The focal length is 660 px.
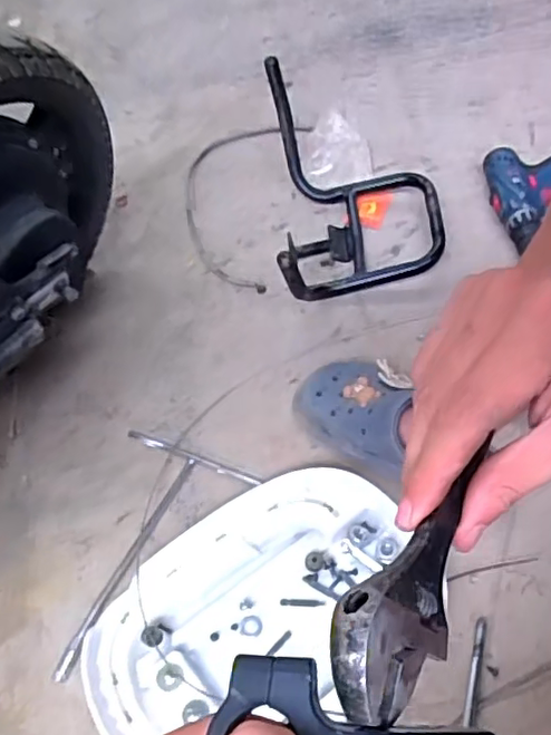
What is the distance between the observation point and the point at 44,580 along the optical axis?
746mm

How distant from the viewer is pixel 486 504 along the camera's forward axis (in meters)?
0.233

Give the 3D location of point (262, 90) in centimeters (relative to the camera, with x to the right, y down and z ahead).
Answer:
(-0.7, -41.6, 115.9)

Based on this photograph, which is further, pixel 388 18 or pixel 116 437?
pixel 388 18

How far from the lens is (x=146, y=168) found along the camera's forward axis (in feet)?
3.534

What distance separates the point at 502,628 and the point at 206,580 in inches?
12.62

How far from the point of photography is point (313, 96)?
108.7 centimetres

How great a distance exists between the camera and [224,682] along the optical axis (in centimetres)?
63.1

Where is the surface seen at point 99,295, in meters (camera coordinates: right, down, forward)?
(-0.227, -0.084, 0.976)

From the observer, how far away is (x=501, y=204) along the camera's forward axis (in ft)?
2.917

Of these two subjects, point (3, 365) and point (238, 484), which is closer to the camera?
point (3, 365)

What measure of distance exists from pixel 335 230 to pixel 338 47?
15.34 inches

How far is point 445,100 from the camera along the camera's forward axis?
108.0 cm

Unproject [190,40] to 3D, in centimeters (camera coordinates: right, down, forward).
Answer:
(-12.2, -50.7, 123.1)

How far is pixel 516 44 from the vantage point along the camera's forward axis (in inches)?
44.94

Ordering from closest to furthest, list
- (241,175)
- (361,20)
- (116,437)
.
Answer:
(116,437)
(241,175)
(361,20)

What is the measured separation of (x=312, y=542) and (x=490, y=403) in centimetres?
52.7

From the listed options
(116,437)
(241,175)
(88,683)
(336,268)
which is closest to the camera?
(88,683)

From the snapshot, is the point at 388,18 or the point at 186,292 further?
the point at 388,18

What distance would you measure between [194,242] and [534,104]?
553 mm

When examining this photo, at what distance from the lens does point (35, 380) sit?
0.913 metres

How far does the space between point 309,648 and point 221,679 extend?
3.67 inches

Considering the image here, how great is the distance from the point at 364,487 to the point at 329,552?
8.0cm
